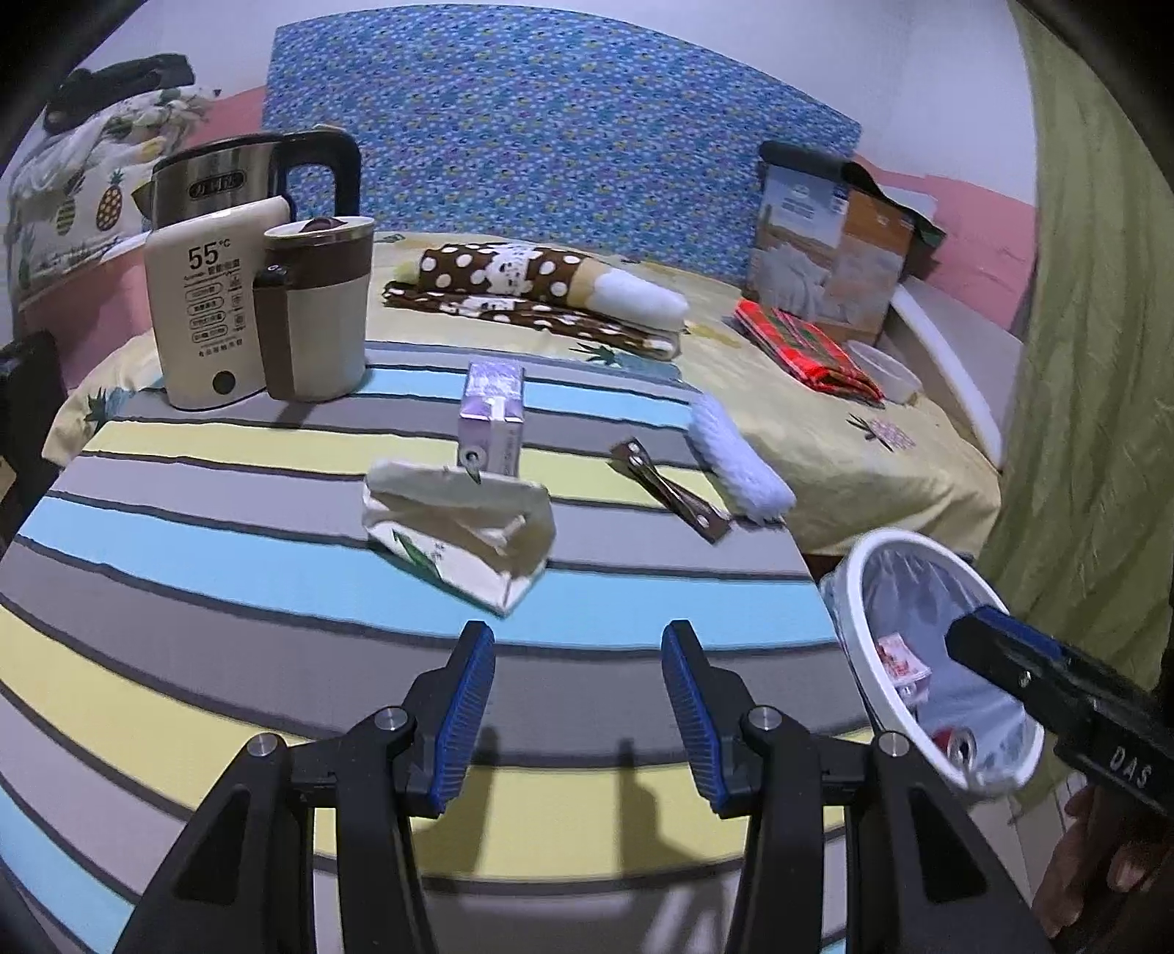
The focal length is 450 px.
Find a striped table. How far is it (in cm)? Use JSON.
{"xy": [221, 587], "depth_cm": 16.9}
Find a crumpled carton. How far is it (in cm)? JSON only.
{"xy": [459, 540], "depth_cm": 20.6}
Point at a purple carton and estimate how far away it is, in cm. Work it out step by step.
Pixel: (491, 423)
Edges: (458, 417), (523, 423)
Size in pixels = sqrt((523 - 458)^2 + (423 - 417)^2) = 65 px
True size: about 3.5 cm
Distance = focal length * true size / size in pixels = 450 * 3.5 / 65 = 24.2 cm
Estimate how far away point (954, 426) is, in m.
0.869
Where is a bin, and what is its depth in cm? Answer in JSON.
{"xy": [856, 624], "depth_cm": 23.0}
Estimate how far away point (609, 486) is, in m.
0.289
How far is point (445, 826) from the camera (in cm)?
12.7
